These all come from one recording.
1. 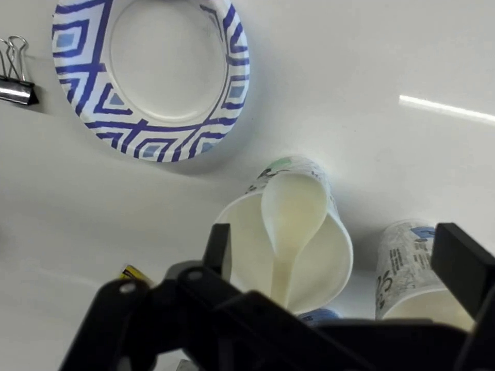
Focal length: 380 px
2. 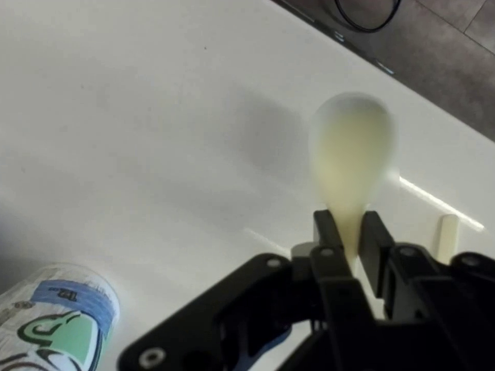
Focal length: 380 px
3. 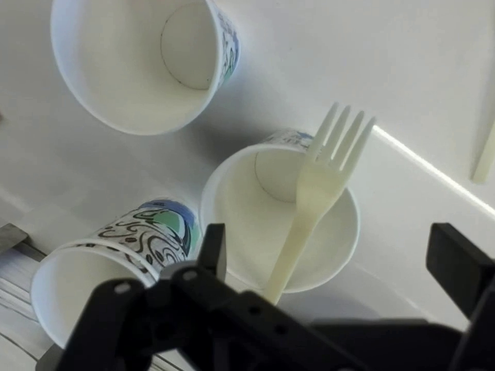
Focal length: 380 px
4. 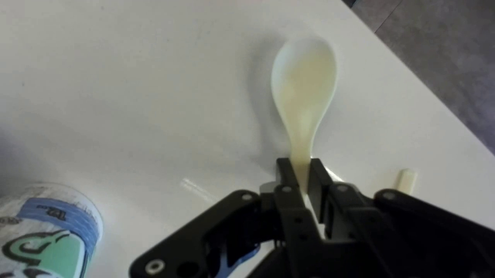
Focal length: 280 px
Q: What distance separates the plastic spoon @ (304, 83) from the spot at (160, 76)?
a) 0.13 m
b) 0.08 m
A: b
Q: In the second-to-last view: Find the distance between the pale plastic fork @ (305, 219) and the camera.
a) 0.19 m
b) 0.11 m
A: a
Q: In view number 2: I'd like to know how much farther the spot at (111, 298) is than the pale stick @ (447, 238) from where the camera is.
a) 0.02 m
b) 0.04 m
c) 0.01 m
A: b
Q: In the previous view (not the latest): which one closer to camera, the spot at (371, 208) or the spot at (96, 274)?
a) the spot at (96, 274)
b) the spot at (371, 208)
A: a
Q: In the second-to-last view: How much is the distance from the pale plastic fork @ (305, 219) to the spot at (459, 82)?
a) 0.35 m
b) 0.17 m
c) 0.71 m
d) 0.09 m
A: b
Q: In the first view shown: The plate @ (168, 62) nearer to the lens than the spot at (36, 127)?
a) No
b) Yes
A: b
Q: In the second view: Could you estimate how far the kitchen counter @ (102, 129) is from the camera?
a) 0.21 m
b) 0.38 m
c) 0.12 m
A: a
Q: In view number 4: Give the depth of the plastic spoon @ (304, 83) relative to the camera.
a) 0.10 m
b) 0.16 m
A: b
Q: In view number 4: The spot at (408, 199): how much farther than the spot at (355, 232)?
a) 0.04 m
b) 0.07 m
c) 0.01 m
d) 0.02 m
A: d
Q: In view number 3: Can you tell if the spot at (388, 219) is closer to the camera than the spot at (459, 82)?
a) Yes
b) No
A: b
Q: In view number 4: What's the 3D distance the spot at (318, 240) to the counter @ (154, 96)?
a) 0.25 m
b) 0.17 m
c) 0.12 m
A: c
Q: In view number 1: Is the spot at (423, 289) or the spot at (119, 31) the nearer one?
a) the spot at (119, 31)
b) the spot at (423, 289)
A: b
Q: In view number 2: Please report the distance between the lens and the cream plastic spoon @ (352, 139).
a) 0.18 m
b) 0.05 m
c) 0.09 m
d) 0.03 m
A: a
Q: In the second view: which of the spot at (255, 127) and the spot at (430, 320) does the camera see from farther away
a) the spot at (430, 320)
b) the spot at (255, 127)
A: b
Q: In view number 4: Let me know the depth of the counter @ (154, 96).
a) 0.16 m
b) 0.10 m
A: a
